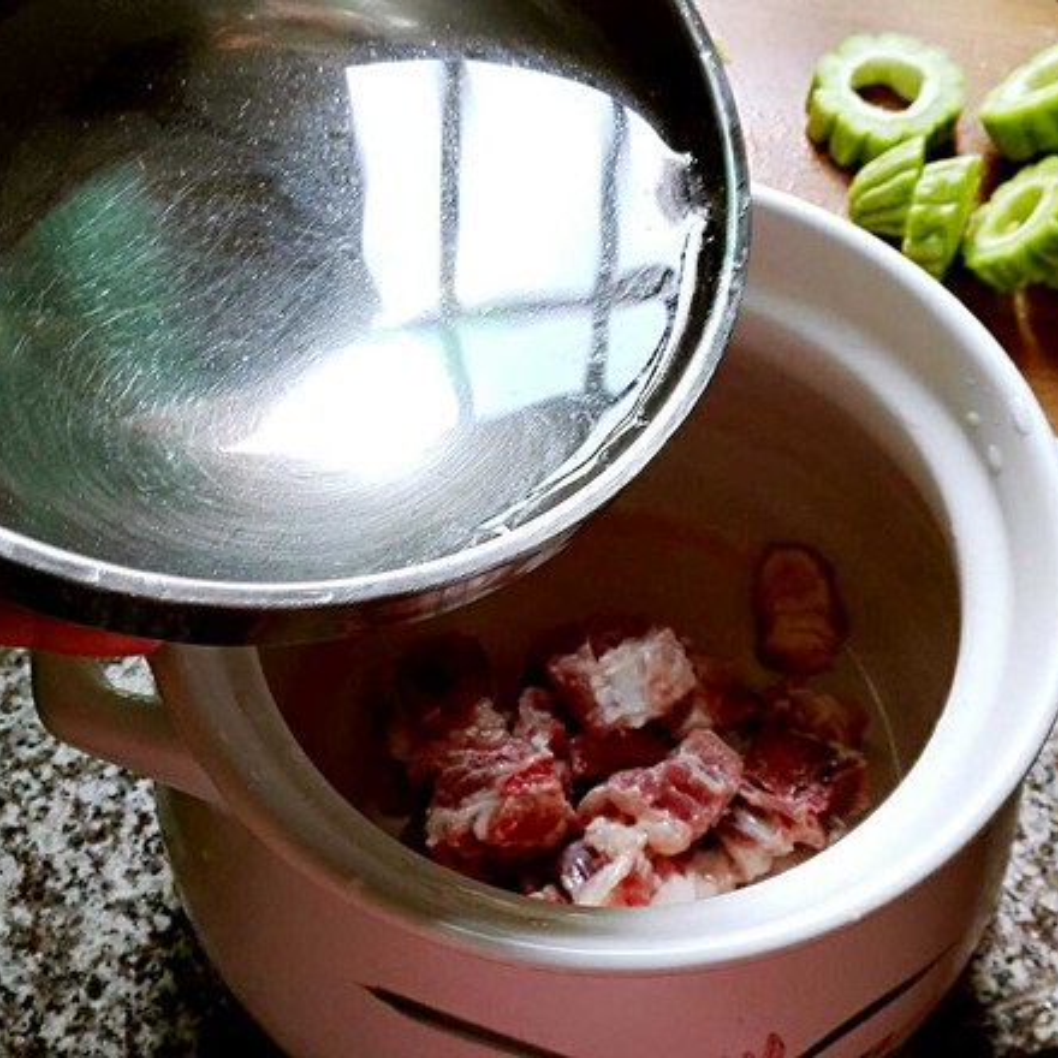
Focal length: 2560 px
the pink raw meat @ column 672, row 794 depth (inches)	23.8
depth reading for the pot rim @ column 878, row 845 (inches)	20.5
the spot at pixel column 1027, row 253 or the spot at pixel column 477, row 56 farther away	spot at pixel column 1027, row 253
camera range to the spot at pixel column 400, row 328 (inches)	20.0
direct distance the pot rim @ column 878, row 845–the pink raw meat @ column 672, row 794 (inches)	3.6
